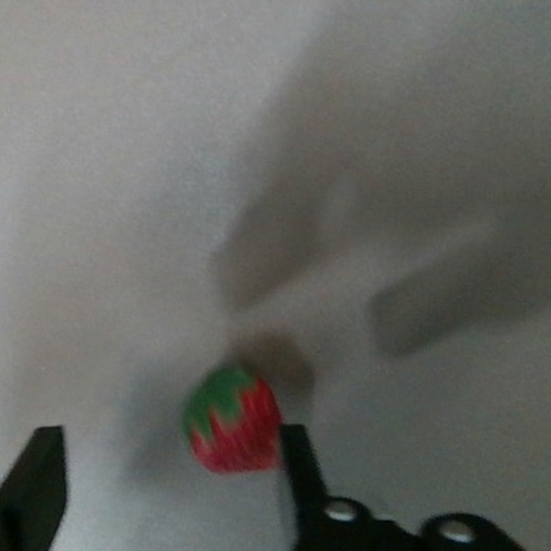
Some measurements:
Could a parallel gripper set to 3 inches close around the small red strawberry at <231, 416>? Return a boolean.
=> true
